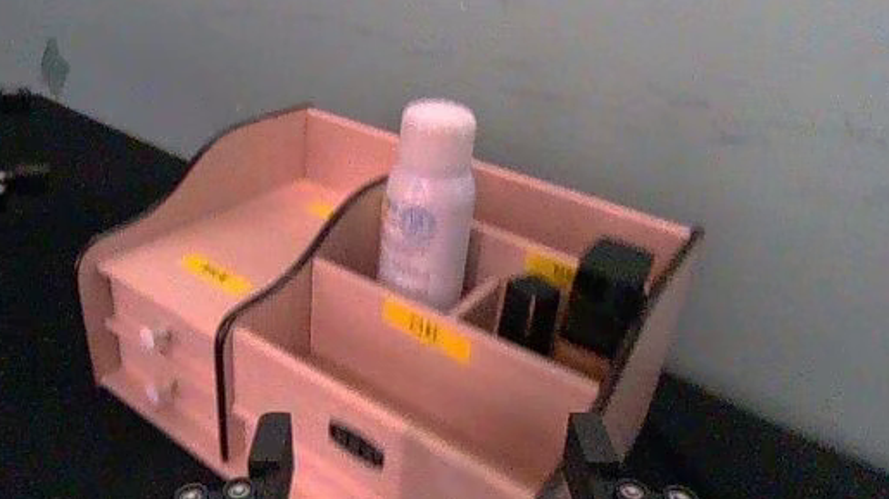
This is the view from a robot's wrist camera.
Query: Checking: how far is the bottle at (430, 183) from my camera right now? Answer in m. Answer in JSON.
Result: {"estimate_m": 0.317}
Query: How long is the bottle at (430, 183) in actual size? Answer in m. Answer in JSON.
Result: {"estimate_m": 0.097}
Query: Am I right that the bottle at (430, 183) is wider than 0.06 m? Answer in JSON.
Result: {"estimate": false}
